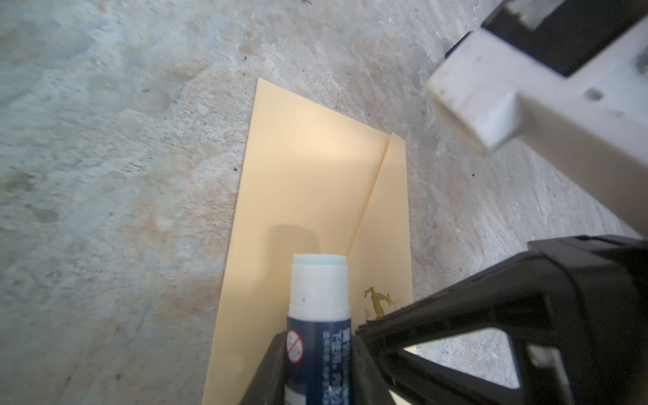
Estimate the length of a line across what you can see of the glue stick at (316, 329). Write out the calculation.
True size ≈ 2.3 cm
Edges: (287, 329), (350, 329)
Size in the image = 350 - 287 = 63 px
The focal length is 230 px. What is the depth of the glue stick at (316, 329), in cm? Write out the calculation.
Depth = focal length × true size / size in the image = 230 × 2.3 / 63 = 8.4 cm
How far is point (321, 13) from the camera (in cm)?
16.7
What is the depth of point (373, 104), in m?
0.167
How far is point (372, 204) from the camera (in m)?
0.142
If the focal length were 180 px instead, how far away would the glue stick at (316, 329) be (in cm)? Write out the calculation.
Depth = focal length × true size / size in the image = 180 × 2.3 / 63 = 6.6 cm
